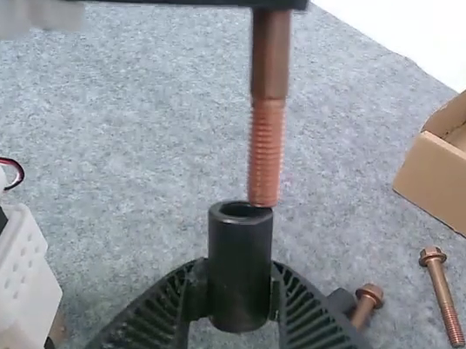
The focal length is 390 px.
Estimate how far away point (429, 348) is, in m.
0.27
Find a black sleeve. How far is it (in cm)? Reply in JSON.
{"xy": [240, 261], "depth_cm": 11.5}
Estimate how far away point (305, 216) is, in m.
0.33
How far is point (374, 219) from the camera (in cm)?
33.9
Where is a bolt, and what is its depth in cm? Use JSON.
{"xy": [267, 122], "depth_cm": 11.3}
